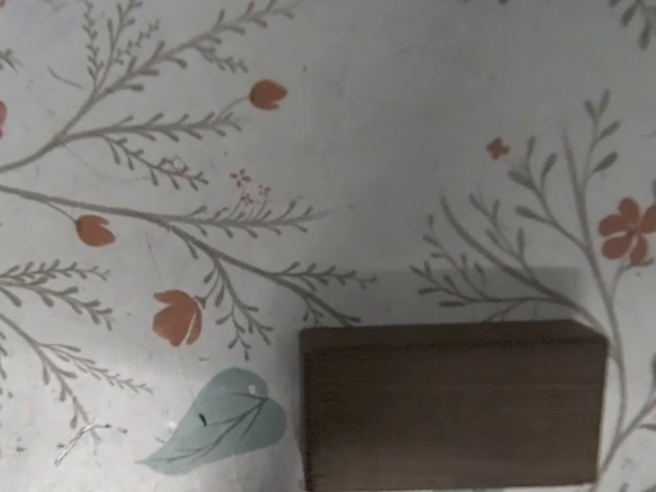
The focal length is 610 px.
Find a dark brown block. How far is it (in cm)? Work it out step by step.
Pixel: (430, 406)
Edges: (303, 411), (602, 402)
Size in the image = √((602 − 303)² + (411 − 402)²) = 299 px
Physical size ≈ 5.9 cm
Depth = focal length × physical size ÷ size in the image = 610 × 5.9 ÷ 299 = 12.0 cm
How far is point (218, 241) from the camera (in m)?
0.129
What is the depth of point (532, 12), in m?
0.119
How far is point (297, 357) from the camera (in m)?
0.134
